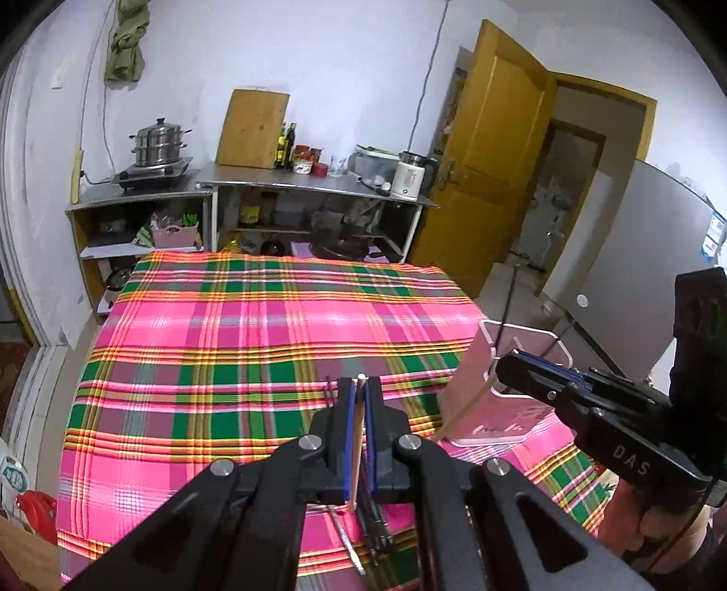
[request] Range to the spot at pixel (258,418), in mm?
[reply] 292 millimetres
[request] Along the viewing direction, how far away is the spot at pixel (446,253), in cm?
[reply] 180.3 centimetres
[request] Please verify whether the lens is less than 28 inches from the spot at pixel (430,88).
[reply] no
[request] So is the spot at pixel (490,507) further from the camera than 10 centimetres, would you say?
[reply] no
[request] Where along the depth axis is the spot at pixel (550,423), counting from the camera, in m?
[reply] 0.368 metres
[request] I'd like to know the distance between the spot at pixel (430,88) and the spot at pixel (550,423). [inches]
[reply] 73.3 inches
